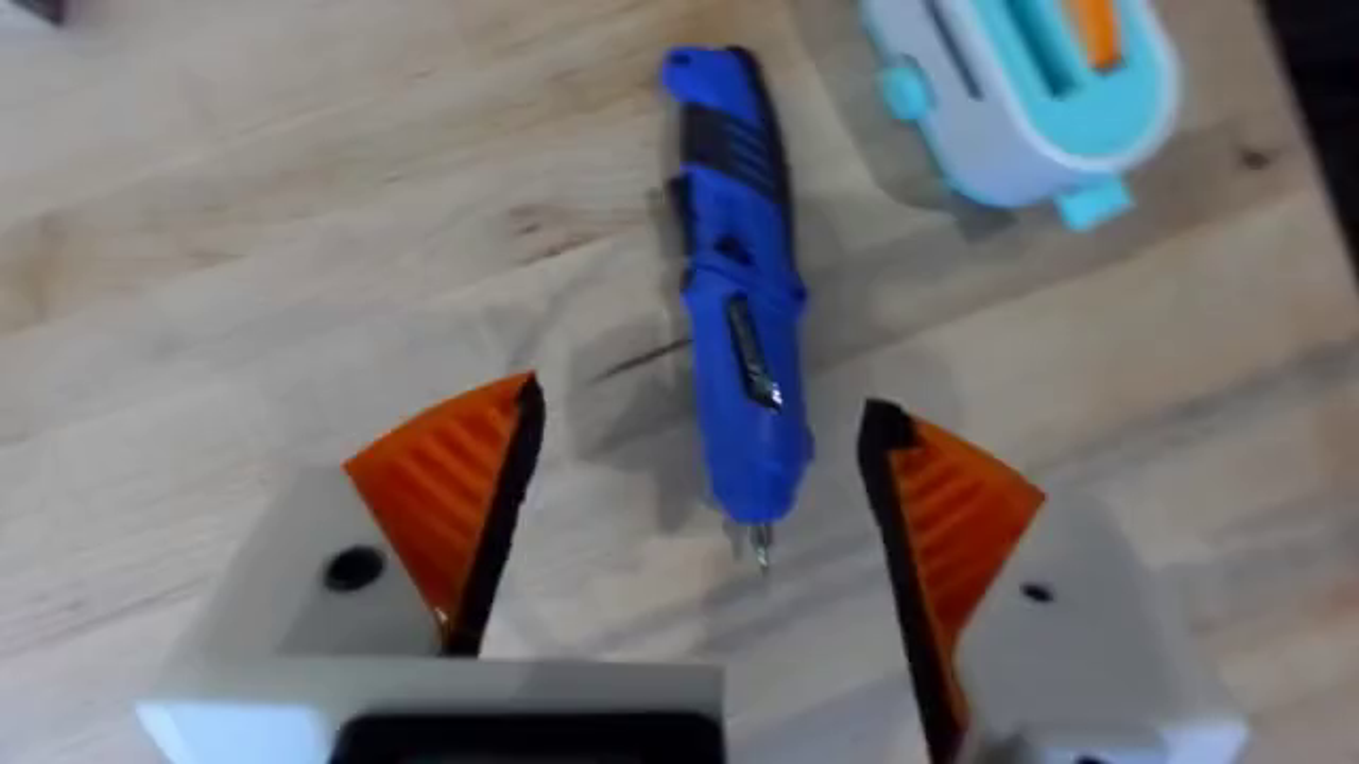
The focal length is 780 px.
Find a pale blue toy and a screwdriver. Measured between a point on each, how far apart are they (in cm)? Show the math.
Pale blue toy: pixel (1028, 96), depth ≈ 27.5 cm
Screwdriver: pixel (740, 319), depth ≈ 31.8 cm
Difference in the image plane ≈ 12.6 cm
Depth difference = 31.8 - 27.5 = 4.3 cm
Total distance = √(difference in the image plane² + depth difference²) = √(12.6² + 4.3²) = 13.3 cm
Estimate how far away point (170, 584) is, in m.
0.346
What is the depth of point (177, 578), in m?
0.346
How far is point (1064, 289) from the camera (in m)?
0.370
